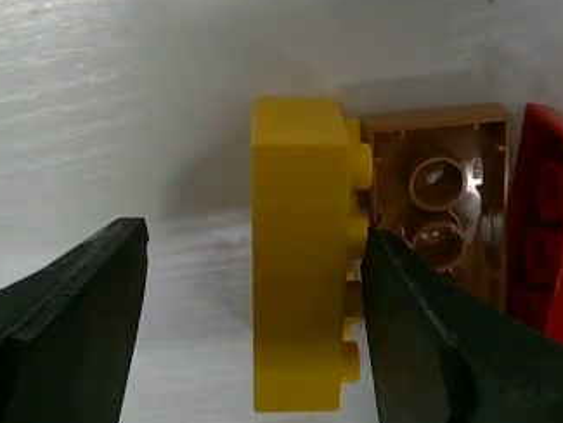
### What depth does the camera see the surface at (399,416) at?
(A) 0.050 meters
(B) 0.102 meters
B

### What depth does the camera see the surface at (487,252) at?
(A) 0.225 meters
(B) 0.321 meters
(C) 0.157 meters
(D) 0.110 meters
C

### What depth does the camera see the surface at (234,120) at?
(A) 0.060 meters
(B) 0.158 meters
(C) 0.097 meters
B

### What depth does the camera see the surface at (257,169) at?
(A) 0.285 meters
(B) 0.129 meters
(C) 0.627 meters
B

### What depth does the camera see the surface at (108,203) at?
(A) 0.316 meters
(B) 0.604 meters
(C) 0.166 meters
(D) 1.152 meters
C

